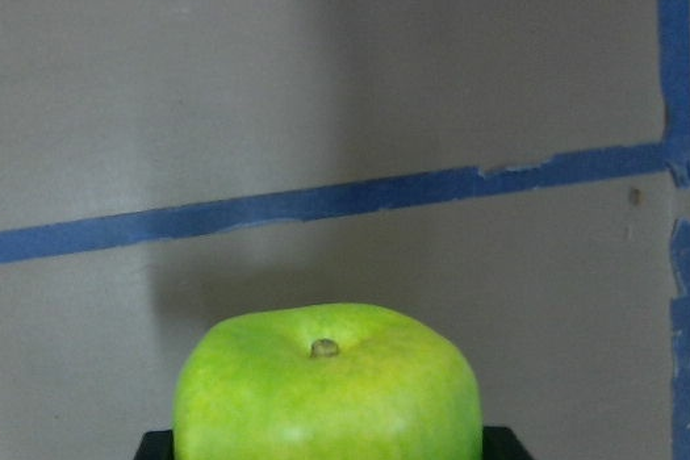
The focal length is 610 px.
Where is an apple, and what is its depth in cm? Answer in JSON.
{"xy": [327, 421], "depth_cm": 12.8}
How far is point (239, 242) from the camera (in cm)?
19.1
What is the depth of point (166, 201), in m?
0.188
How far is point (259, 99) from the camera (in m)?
0.183
